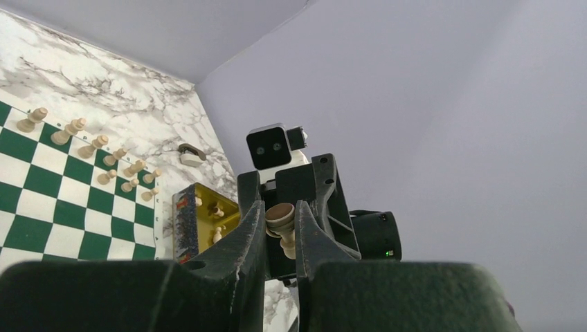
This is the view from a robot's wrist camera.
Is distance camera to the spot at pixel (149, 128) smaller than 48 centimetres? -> Nope
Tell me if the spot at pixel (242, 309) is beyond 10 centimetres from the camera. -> Nope
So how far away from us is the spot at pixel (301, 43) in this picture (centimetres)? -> 82.0 centimetres
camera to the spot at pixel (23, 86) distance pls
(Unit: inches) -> 16.1 inches
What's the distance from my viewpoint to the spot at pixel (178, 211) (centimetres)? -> 54.6 centimetres
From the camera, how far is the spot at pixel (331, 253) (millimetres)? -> 82 millimetres
